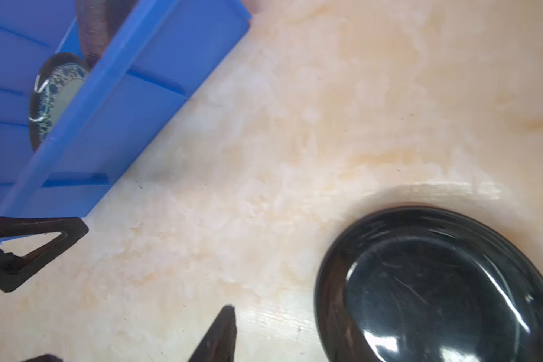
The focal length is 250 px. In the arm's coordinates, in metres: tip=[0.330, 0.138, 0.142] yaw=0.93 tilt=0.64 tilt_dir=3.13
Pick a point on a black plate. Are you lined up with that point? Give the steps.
Black plate: pixel (447, 301)
Where the gripper would land if lowered straight down: (335, 250)
Gap right in the picture ≈ 0.077 m
Gap up in the picture ≈ -0.029 m
Picture right, in the arm's axes = (cos(yaw), sin(yaw)) = (cos(0.93), sin(0.93)) = (0.598, 0.802)
Picture up, in the arm's axes = (-sin(yaw), cos(yaw)) = (-0.802, 0.598)
Move = gap right * picture right + gap up * picture up = 0.077 * (0.598, 0.802) + (-0.029) * (-0.802, 0.598) = (0.069, 0.044) m
Goal = tip + move = (0.330, 0.138) + (0.069, 0.044) = (0.399, 0.182) m
Length of the move = sqrt(0.069^2 + 0.044^2) = 0.082 m
Lined up (within 0.02 m)? 0.082 >= 0.02, so no
